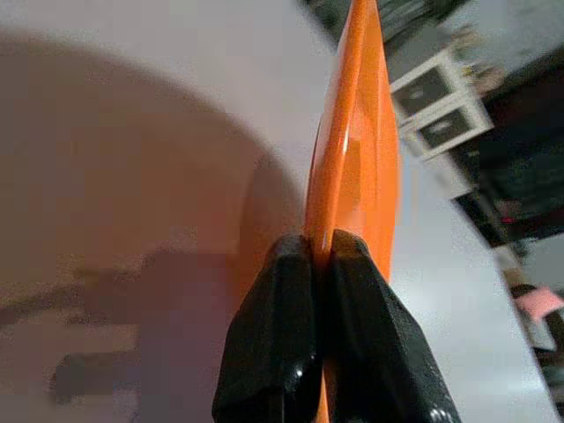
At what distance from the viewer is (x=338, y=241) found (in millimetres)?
85

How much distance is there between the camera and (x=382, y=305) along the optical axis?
0.066m

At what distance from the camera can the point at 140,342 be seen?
12.2 centimetres

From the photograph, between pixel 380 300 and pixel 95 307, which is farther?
pixel 95 307

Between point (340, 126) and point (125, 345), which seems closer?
point (340, 126)

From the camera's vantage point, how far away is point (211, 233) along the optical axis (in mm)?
175

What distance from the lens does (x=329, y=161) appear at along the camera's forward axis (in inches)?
3.25

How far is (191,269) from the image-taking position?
0.155 m

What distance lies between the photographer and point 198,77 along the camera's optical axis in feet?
0.730

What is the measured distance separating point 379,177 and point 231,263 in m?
0.106

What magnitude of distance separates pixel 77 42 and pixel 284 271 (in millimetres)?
158

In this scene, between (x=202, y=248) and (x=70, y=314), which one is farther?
(x=202, y=248)

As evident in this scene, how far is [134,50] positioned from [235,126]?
0.071 m

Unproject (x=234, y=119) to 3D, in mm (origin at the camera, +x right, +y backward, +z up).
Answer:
(-33, -233, 60)

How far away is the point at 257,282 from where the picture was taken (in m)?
0.074

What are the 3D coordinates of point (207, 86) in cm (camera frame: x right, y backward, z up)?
(-4.9, -22.6, 7.9)

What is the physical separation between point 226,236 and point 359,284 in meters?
0.120
